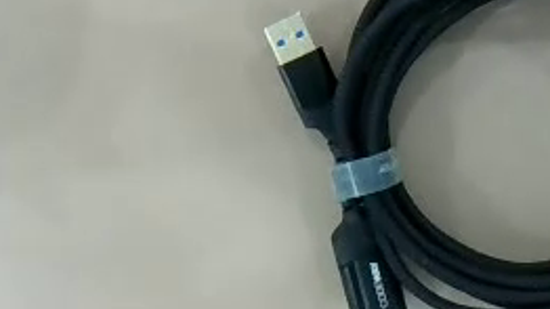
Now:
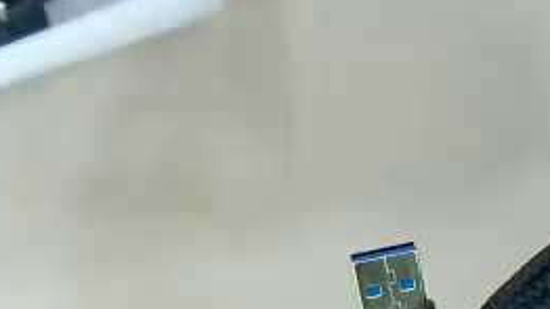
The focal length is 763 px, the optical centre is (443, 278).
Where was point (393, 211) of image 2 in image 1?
[210, 129]
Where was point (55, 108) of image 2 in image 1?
out of view
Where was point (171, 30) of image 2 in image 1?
out of view
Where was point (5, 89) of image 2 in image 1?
out of view
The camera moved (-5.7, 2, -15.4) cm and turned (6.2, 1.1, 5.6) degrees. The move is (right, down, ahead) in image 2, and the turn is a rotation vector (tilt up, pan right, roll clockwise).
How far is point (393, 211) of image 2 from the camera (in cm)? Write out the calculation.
Match in image 1: (210, 129)
Lens distortion: too large to triangulate
Estimated depth ≈ 39.1 cm
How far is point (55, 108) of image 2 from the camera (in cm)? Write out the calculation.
Match in image 1: out of view, so can't triangulate
Estimated depth ≈ 37.8 cm
